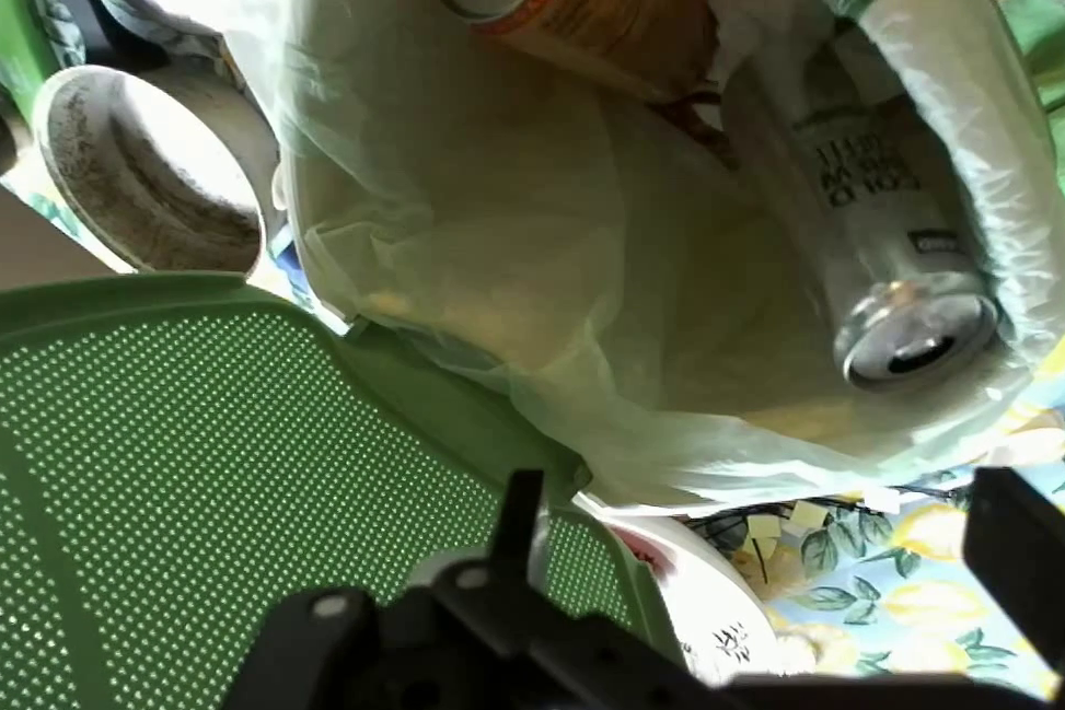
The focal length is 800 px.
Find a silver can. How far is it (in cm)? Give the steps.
Position in the image: (905, 299)
Edges: (794, 239), (918, 179)
Span in the image = sqrt((918 - 794)**2 + (239 - 179)**2) = 138 px
Real span ~ 4.7 cm
Distance from the camera = focal length * real span / span in the image = 800 * 4.7 / 138 = 27.2 cm
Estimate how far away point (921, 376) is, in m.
0.29
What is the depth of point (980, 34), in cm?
22.2
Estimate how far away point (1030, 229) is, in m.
0.24
